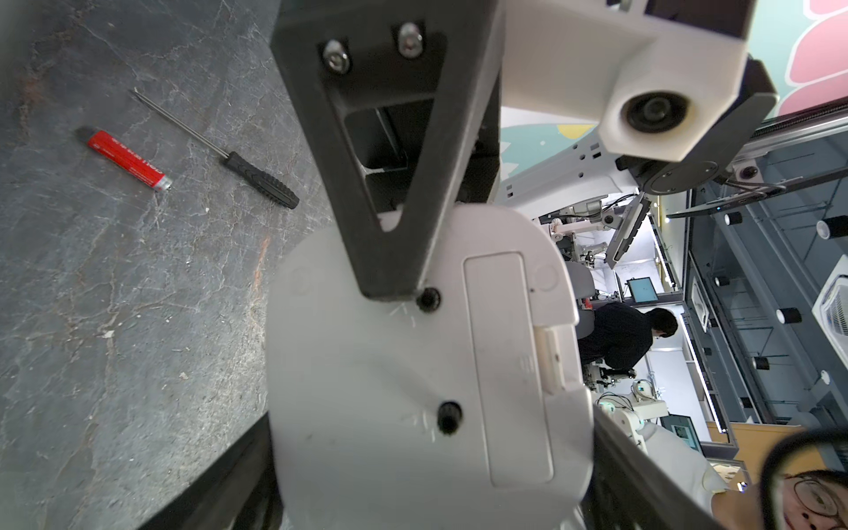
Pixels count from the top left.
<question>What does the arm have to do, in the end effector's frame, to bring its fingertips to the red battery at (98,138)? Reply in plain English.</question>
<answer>In gripper coordinates, the offset from the fingertips to the red battery at (98,138) is 22.6 centimetres to the left, 6.4 centimetres up and 15.4 centimetres forward.</answer>
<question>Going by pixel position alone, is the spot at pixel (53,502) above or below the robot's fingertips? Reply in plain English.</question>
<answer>The spot at pixel (53,502) appears below the robot's fingertips in the shot.</answer>
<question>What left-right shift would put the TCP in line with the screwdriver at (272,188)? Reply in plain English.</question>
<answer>Roughly 16.0 centimetres to the left for the screwdriver at (272,188).</answer>
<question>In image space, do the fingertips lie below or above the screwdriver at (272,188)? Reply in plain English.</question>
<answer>In the picture, the fingertips are below the screwdriver at (272,188).</answer>
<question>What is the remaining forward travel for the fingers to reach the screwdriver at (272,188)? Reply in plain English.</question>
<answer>Approximately 24.0 centimetres.</answer>
